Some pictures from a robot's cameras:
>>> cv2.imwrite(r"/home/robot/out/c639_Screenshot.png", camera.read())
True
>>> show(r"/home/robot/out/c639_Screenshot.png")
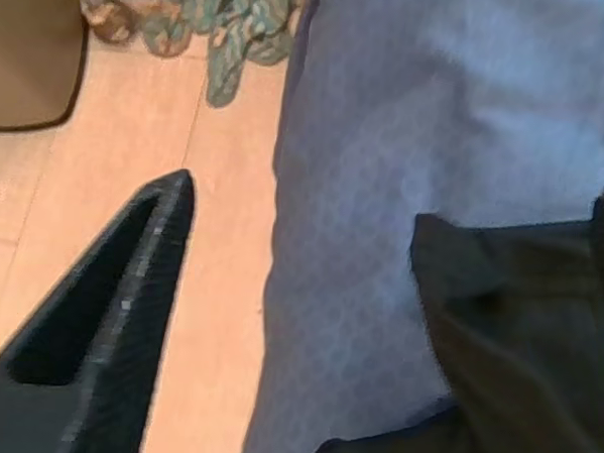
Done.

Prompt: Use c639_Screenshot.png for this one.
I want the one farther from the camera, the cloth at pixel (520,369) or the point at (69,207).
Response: The point at (69,207)

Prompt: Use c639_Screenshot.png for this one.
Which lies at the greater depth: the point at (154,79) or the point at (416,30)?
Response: The point at (154,79)

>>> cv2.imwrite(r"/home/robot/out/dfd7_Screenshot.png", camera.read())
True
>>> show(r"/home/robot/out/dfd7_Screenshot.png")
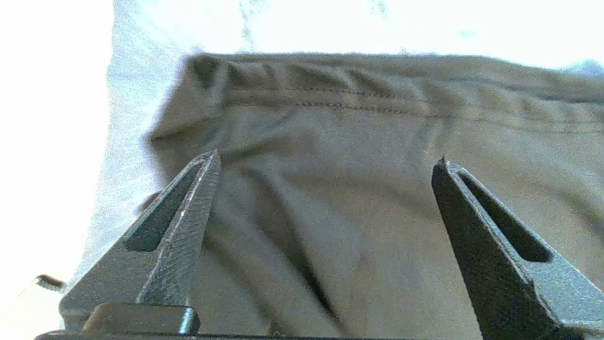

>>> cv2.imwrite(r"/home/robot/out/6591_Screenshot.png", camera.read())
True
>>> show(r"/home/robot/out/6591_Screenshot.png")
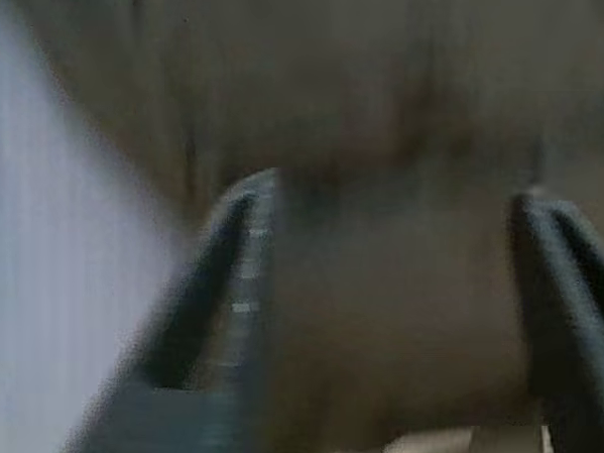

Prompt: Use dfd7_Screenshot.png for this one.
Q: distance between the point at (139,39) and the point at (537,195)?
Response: About 25.0 cm

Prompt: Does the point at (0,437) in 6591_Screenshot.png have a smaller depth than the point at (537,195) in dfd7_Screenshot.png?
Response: Nope

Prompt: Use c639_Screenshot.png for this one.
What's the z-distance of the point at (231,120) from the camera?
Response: About 91.8 cm

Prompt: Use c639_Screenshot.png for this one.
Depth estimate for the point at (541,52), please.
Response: About 22.5 cm

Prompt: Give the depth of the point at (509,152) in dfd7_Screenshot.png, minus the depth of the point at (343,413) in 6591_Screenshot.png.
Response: -6.9 cm

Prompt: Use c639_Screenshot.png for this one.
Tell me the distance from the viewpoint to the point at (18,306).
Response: About 89.0 cm

